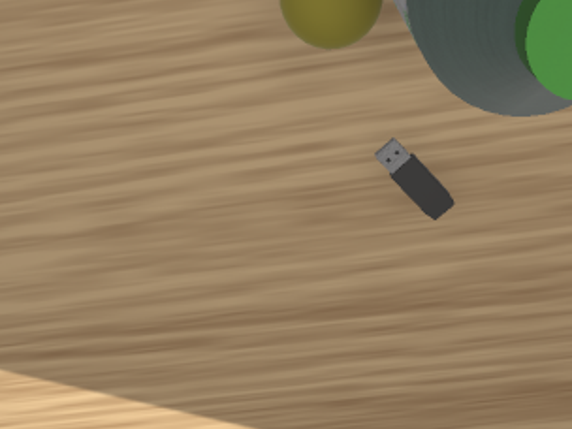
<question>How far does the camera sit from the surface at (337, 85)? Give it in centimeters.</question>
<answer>39.8 cm</answer>
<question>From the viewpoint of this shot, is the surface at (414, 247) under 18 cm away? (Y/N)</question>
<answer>N</answer>
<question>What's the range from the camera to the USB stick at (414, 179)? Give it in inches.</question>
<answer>16.0 in</answer>
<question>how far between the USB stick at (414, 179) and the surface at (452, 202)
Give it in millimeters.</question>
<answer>22 mm</answer>
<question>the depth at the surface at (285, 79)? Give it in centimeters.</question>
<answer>39.8 cm</answer>
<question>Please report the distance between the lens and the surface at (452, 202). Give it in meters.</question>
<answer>0.410 m</answer>
